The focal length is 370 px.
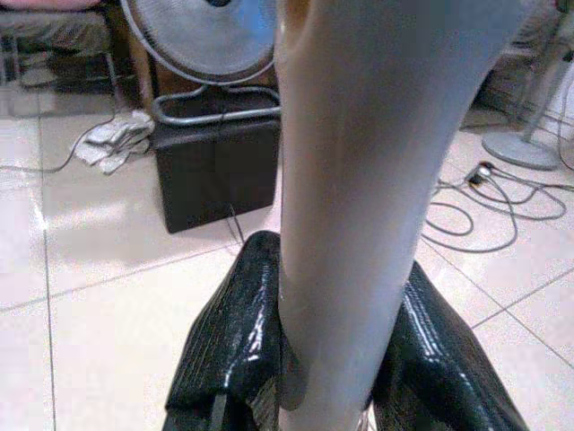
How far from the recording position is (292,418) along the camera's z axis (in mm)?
73

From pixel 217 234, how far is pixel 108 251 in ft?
0.95

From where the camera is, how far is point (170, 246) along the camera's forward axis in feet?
3.30

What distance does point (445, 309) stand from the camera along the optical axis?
64mm

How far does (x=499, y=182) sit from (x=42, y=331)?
156.5 cm

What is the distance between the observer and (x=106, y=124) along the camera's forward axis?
134.3cm

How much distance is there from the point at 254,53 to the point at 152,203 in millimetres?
544

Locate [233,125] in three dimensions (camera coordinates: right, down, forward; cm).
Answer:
(-15.2, -24.2, 98.4)

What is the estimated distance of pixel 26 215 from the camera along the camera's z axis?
1045mm

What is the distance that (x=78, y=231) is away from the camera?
39.99 inches

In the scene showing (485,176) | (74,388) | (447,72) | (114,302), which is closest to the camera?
(447,72)

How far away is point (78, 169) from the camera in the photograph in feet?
4.07

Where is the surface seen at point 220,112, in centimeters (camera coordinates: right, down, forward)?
(-19.1, -28.1, 99.9)

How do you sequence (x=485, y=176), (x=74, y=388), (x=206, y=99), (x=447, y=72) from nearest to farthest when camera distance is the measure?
(x=447, y=72)
(x=74, y=388)
(x=206, y=99)
(x=485, y=176)

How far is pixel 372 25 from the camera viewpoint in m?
0.05

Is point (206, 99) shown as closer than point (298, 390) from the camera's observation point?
No

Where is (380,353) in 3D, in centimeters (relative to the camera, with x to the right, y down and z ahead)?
(1.5, 2.4, 6.2)

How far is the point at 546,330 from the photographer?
2.999 feet

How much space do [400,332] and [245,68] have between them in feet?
3.31

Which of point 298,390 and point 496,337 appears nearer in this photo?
point 298,390

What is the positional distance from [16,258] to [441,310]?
1.13 m

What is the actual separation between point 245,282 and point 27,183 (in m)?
1.37

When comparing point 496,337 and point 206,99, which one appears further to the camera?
point 206,99
